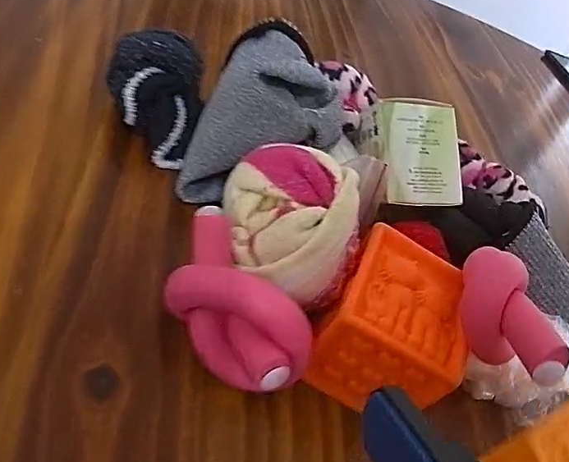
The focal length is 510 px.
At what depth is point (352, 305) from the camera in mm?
179

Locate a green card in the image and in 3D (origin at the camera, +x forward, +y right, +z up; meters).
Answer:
(422,151), at (0.244, 0.070, 0.039)

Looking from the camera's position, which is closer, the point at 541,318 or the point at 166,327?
the point at 541,318

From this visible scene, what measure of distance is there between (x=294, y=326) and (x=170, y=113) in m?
0.134

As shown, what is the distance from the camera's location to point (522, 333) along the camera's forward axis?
15.4 cm

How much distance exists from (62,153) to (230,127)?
3.59 inches

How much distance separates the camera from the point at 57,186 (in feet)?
0.747

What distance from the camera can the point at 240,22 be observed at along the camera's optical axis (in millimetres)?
377

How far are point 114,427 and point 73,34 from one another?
0.263 meters

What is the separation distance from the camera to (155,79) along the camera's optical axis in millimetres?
245

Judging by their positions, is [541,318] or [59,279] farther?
[59,279]

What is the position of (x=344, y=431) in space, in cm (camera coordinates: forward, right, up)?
(20.4, 2.9, -8.4)

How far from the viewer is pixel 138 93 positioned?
242 millimetres

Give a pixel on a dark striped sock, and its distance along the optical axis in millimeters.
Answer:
[155, 85], 245 millimeters

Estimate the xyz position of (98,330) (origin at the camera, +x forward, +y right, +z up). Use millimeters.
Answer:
(193, -74, -41)

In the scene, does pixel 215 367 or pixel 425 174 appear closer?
pixel 215 367

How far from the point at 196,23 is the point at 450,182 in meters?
0.227

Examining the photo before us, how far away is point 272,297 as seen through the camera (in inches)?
7.01

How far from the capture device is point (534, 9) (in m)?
1.316
